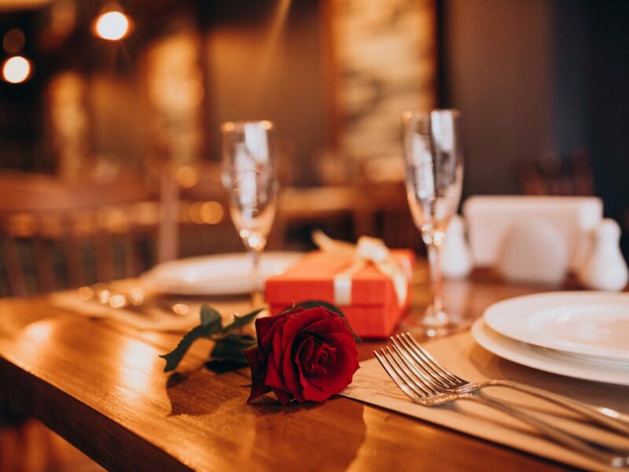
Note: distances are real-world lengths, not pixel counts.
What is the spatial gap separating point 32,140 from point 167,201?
430 inches

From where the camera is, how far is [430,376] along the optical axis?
1.80 ft

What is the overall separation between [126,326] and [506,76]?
3.40m

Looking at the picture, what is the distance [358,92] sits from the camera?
15.8 feet

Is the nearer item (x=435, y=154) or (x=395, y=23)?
(x=435, y=154)

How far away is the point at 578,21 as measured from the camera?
12.7 feet

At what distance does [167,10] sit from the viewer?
6.47 metres

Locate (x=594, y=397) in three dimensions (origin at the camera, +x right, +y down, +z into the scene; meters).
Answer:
(0.23, 0.13, 0.50)

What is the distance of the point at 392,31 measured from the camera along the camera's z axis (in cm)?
443

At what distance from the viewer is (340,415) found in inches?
19.4

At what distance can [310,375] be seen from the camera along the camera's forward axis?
20.7 inches

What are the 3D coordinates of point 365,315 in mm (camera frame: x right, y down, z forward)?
(61, 94, 724)

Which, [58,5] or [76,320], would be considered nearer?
[76,320]

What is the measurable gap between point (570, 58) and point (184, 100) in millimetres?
4254

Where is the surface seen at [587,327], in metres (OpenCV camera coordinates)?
(0.29, 0.10, 0.66)

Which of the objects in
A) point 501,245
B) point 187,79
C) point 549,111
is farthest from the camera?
point 187,79

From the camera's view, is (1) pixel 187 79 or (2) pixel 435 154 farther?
(1) pixel 187 79

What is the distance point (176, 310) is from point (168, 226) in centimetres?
78

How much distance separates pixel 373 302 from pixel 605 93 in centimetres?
413

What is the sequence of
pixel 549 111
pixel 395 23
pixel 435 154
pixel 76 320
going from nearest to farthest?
pixel 435 154, pixel 76 320, pixel 549 111, pixel 395 23

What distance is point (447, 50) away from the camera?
4.07m

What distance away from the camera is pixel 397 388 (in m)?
0.55

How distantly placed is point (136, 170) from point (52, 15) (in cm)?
351
